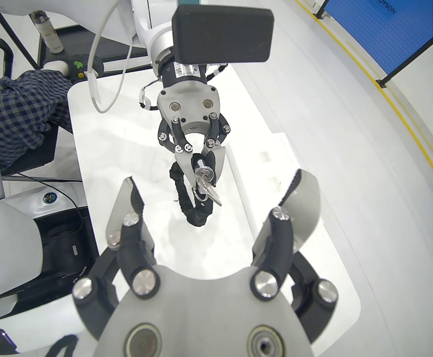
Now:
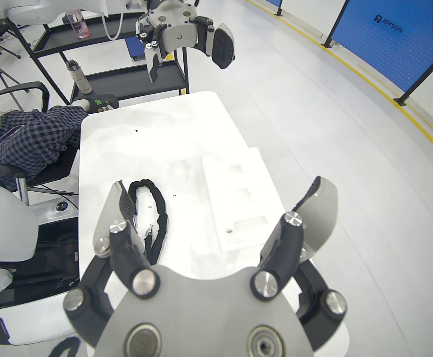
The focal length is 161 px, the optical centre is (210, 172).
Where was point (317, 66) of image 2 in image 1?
[310, 38]
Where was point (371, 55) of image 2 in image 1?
[361, 33]
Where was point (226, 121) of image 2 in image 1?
[245, 100]
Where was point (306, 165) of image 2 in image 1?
[298, 144]
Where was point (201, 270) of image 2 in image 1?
[238, 261]
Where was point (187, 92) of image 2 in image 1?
hidden
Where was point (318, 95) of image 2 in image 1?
[310, 71]
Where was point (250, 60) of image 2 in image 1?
hidden
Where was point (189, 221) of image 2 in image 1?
[220, 213]
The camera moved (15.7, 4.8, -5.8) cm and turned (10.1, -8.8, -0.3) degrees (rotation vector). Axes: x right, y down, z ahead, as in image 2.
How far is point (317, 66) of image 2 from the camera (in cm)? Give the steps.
In image 1: (310, 38)
Lens distortion: too large to triangulate
Estimated depth ~ 204.8 cm
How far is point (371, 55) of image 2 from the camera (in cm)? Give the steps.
In image 1: (361, 33)
Lens distortion: too large to triangulate
Estimated depth ~ 194.4 cm
